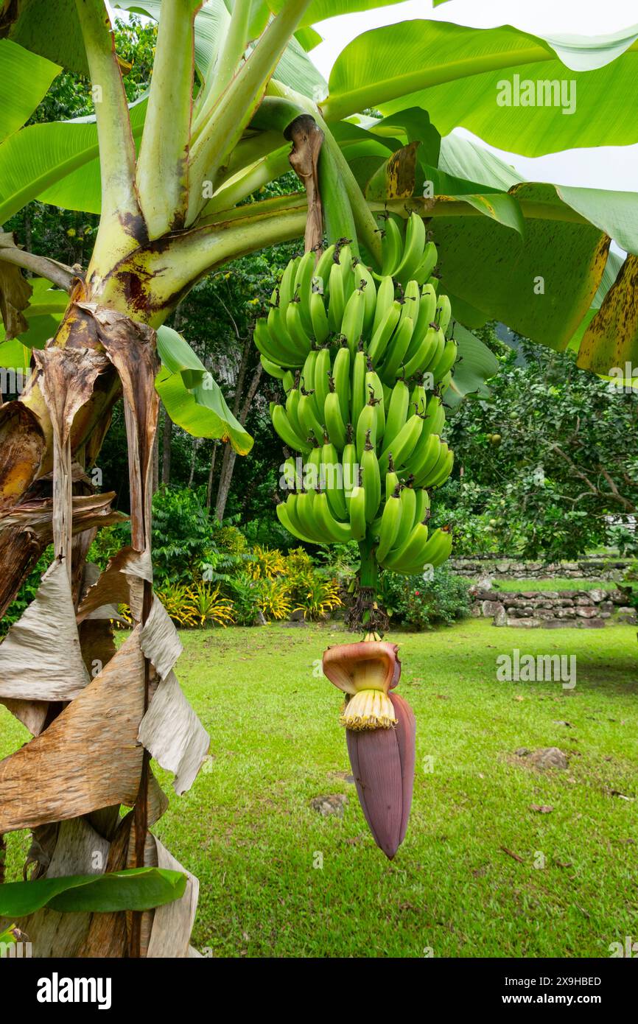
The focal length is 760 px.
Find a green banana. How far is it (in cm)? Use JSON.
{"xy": [370, 481], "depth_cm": 147.5}
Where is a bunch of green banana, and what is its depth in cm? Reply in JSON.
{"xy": [362, 395], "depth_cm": 152.8}
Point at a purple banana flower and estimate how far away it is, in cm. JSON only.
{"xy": [377, 737], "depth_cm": 139.3}
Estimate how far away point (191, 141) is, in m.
1.67
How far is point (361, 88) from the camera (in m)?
1.92
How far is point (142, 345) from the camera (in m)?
1.57
